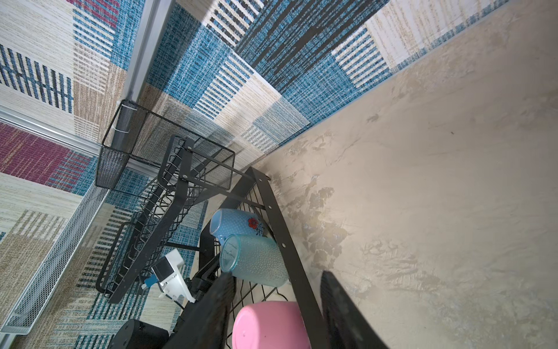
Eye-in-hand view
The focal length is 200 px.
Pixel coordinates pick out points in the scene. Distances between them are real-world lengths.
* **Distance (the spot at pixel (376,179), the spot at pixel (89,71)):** 67.6 cm
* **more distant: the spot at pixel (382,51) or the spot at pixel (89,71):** The spot at pixel (89,71)
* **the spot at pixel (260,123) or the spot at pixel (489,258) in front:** The spot at pixel (489,258)
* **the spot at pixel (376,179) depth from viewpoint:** 33.6 cm
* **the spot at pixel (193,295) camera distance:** 36.7 cm
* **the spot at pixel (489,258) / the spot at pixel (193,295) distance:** 43.3 cm
